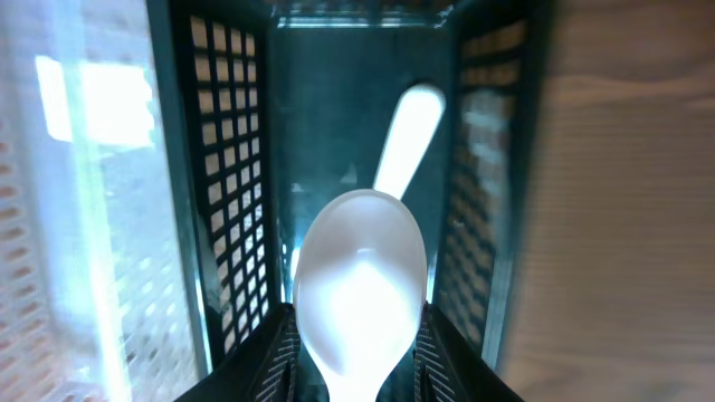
Between the spot at [298, 178] and the spot at [603, 365], what's the distance?
a) 243 mm
b) 1967 mm
c) 979 mm
d) 488 mm
Answer: a
the camera and the spot at [298, 178] more than 280 mm apart?
a) No
b) Yes
Answer: a
What's the camera depth reading for the spot at [22, 114]?
a) 110 mm
b) 202 mm
Answer: b
Can you tell how far the spot at [310, 218] is from the camera?
a) 649 mm
b) 378 mm
c) 221 mm
Answer: c
